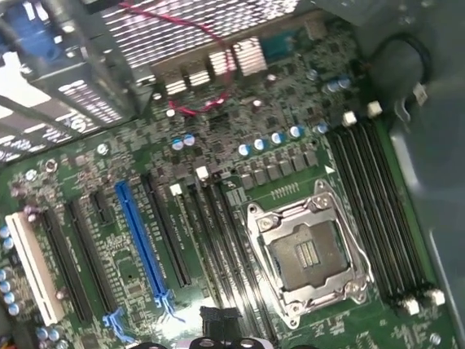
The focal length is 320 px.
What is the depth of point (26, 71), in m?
0.137
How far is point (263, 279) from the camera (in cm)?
24.8
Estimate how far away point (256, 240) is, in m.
0.247
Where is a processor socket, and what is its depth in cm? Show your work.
Location: (310, 254)
Edge pixels: (291, 203), (329, 304)
Size in the image = √((329 - 291)² + (304 - 203)²) = 108 px
True size ≈ 8.3 cm
Depth = focal length × true size / size in the image = 320 × 8.3 / 108 = 24.6 cm
